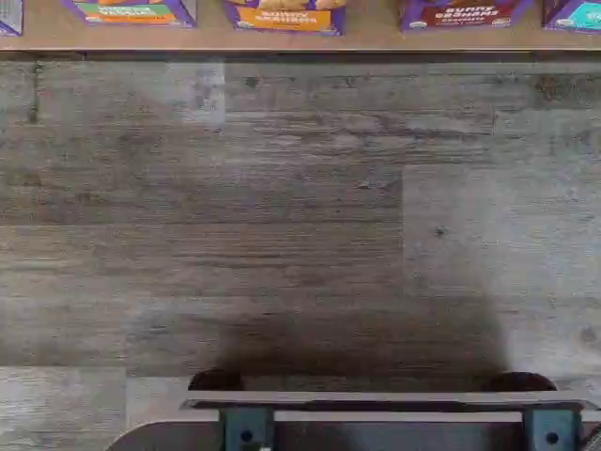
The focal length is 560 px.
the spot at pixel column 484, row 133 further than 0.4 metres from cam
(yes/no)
yes
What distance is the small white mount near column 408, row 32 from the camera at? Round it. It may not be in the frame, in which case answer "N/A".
N/A
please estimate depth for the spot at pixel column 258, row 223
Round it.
0.79 metres
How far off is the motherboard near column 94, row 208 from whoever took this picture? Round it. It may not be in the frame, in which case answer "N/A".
N/A
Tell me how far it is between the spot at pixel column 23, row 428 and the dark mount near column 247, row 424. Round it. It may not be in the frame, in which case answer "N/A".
0.48 metres
